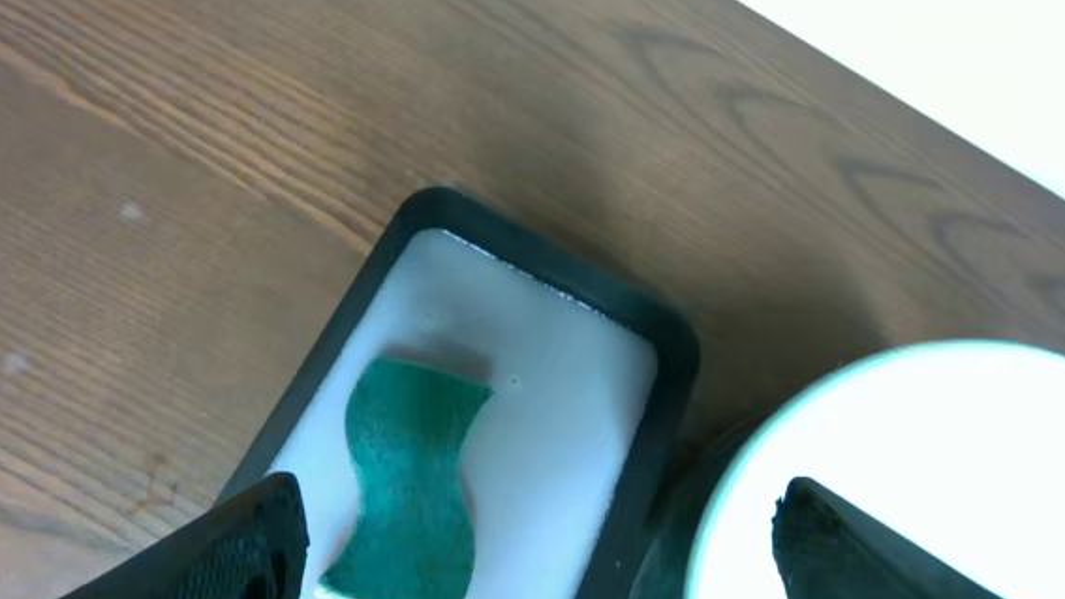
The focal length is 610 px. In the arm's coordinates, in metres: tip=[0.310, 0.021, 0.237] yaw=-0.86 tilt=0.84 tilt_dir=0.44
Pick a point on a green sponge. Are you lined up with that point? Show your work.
Green sponge: at (401, 569)
Where the gripper would land if lowered straight down: (407, 510)
Error right in the picture: about -0.002 m
Error up in the picture: about -0.026 m
Picture right, in the arm's axes = (cos(yaw), sin(yaw)) = (cos(-0.86), sin(-0.86)) = (0.652, -0.758)
Picture up, in the arm's axes = (-sin(yaw), cos(yaw)) = (0.758, 0.652)
Move = error right * picture right + error up * picture up = -0.002 * (0.652, -0.758) + (-0.026) * (0.758, 0.652) = (-0.021, -0.015) m
Target = tip + move = (0.310, 0.021) + (-0.021, -0.015) = (0.289, 0.006) m
Length of the move = sqrt((-0.021)^2 + (-0.015)^2) = 0.026 m
Lined up (within 0.02 m)? 0.026 >= 0.02, so no
